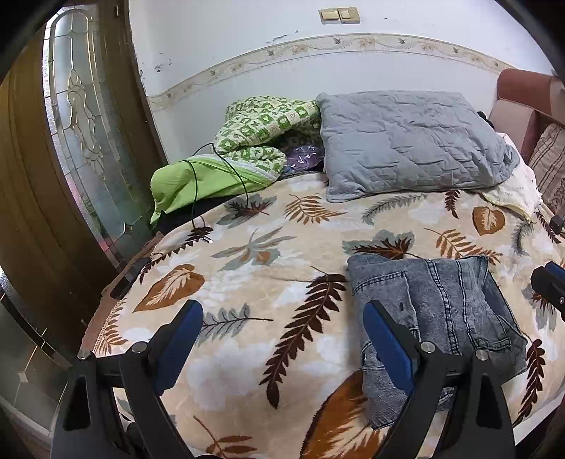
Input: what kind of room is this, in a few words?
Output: a bedroom
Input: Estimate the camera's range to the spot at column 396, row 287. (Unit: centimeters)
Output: 22.0
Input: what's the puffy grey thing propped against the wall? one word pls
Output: pillow
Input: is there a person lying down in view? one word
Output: No
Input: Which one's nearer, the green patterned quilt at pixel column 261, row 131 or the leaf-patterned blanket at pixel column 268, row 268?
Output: leaf-patterned blanket
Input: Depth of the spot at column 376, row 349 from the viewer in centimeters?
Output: 9.0
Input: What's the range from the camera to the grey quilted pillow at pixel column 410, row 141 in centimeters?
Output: 45.4
